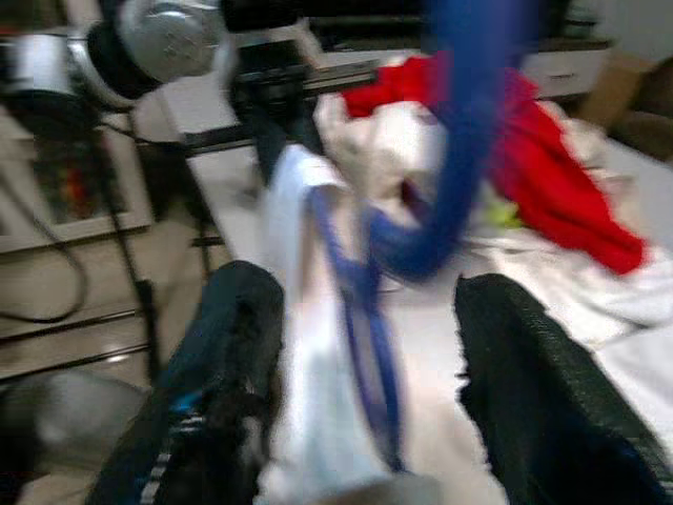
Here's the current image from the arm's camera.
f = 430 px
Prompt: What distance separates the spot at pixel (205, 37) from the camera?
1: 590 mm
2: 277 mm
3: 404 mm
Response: 2: 277 mm

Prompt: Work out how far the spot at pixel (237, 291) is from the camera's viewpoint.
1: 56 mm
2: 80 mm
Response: 2: 80 mm

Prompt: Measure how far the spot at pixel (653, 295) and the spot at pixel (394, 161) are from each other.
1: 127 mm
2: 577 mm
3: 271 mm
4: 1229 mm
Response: 3: 271 mm

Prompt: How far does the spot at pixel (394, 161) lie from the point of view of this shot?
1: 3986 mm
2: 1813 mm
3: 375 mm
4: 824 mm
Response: 3: 375 mm

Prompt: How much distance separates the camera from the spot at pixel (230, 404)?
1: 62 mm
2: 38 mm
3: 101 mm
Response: 1: 62 mm

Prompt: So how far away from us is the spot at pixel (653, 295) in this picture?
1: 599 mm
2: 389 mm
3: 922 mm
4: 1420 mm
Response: 2: 389 mm

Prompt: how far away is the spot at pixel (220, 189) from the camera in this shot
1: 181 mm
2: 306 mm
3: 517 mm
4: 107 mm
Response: 3: 517 mm

